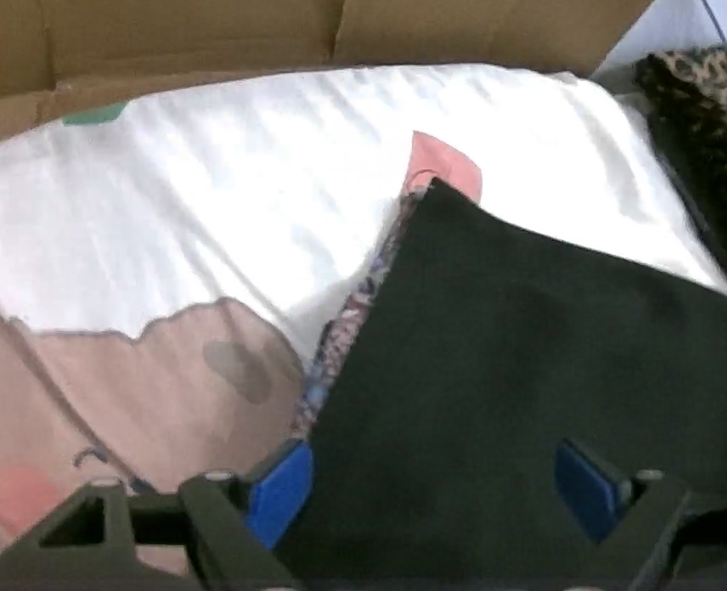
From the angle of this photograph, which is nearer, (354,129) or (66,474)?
(66,474)

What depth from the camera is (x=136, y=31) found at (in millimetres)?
327

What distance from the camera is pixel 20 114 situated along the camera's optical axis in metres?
0.284

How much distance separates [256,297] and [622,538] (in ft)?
0.720

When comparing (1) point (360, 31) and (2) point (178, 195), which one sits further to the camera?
(1) point (360, 31)

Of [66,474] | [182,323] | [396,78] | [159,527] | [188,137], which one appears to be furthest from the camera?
[396,78]

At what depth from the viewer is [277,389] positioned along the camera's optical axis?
0.241 meters

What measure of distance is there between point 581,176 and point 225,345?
10.39 inches

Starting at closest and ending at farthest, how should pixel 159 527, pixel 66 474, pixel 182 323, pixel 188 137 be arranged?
pixel 159 527 → pixel 66 474 → pixel 182 323 → pixel 188 137

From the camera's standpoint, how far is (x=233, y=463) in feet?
0.722

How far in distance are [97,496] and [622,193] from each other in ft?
1.192

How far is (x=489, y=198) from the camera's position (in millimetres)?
322

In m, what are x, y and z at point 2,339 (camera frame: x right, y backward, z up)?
(-0.187, -0.220, -0.019)

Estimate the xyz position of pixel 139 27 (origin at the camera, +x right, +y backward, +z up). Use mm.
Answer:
(-171, -324, 197)

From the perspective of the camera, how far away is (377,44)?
0.376m

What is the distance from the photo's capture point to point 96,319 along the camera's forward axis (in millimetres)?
237

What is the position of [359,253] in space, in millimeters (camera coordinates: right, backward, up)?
(-2, -286, 23)

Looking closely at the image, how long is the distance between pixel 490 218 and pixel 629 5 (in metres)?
0.208

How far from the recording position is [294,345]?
25.4 centimetres

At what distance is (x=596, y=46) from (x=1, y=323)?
436mm

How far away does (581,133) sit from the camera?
349mm

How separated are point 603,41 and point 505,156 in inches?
5.21

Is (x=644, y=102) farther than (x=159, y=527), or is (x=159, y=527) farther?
(x=644, y=102)
